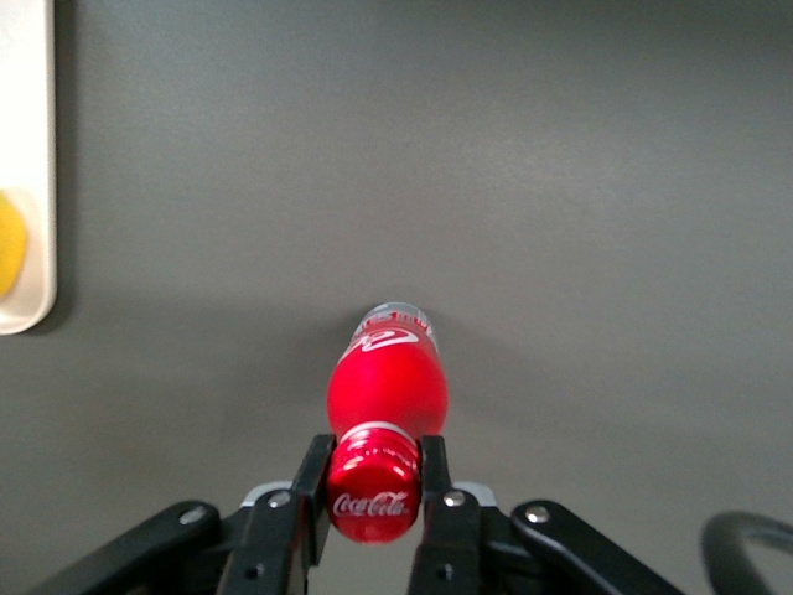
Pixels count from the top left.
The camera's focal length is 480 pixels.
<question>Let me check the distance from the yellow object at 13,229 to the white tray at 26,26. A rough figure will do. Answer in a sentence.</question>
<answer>The white tray at 26,26 lies at a distance from the yellow object at 13,229 of about 12 cm.</answer>
